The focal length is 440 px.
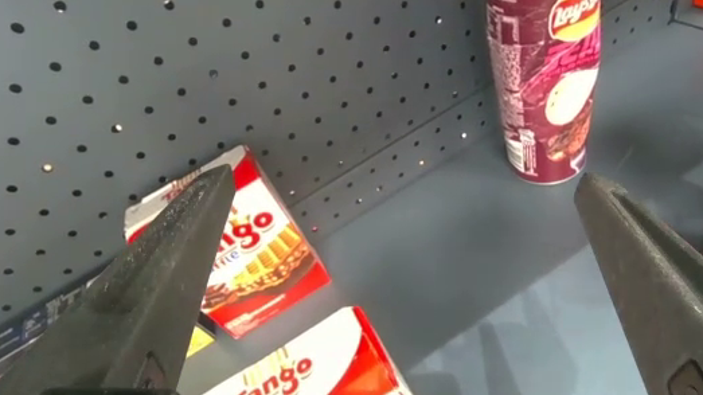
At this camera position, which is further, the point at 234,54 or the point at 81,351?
the point at 234,54

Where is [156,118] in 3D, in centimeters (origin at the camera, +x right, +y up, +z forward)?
(-13.1, 5.3, 30.1)

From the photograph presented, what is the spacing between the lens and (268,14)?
0.970 feet

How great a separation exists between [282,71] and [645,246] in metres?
0.274

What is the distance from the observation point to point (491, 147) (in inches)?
17.12

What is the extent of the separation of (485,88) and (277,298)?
0.273 metres

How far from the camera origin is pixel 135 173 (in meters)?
0.313

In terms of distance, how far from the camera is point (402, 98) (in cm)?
38.5

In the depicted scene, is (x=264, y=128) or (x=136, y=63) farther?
(x=264, y=128)

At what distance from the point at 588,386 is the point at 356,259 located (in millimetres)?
204

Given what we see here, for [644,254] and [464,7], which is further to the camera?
[464,7]

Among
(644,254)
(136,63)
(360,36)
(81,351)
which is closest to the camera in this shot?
(81,351)

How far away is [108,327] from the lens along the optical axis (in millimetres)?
75

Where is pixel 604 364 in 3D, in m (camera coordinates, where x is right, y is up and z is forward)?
(0.161, -0.107, 0.270)

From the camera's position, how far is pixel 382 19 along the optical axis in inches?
13.17

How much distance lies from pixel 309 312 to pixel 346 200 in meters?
0.108

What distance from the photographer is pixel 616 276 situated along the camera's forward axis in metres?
0.104

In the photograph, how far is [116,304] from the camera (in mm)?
80

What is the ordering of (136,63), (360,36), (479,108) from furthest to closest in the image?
1. (479,108)
2. (360,36)
3. (136,63)

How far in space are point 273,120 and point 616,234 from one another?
27.4 cm

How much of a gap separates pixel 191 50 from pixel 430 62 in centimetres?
19.1

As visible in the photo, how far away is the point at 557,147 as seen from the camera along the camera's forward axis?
35.3 centimetres

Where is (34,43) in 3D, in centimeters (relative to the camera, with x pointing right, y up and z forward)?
(-17.5, 8.5, 24.9)
